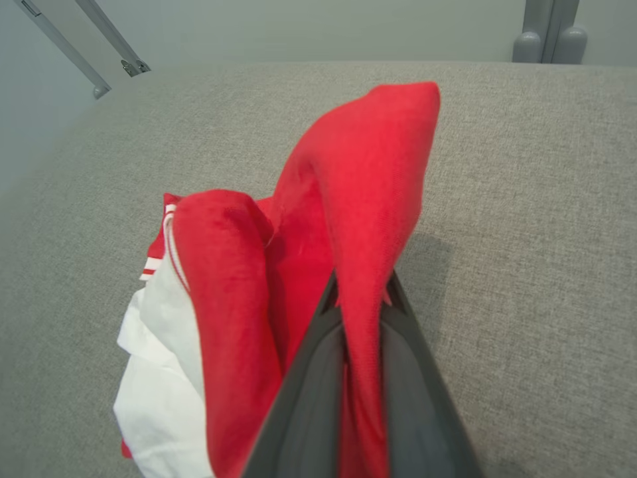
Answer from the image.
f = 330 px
What's the camera depth reading for pixel column 116, row 115 in inches? Round it. Reply in plain English. The camera is 16 in from pixel column 116, row 115.
How far away does pixel column 8, row 328 sit from the point where this was shot in inches? Round it. Reply in plain English. Its depth is about 10 in.
Work out which of pixel column 244, row 172 and pixel column 194, row 138 is closer to the camera. Reply in plain English. The nearer one is pixel column 244, row 172.
